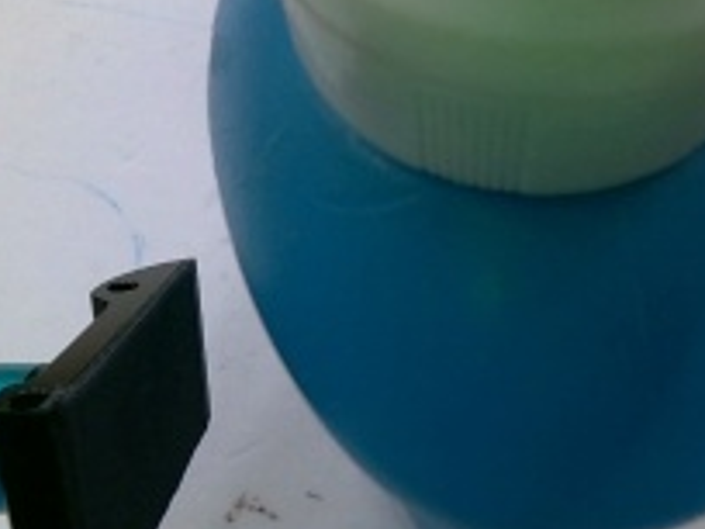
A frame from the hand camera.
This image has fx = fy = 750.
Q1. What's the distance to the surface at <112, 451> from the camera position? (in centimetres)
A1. It's 8.2 centimetres away.

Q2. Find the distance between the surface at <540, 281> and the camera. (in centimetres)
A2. The surface at <540, 281> sits about 8.1 centimetres away.

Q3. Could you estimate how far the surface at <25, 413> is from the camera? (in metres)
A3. About 0.073 metres.

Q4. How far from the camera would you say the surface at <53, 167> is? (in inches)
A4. Approximately 10.2 inches.

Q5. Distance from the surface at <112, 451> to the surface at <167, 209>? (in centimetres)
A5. 17.2 centimetres or so.

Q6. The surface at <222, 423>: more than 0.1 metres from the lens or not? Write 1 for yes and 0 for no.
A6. 1

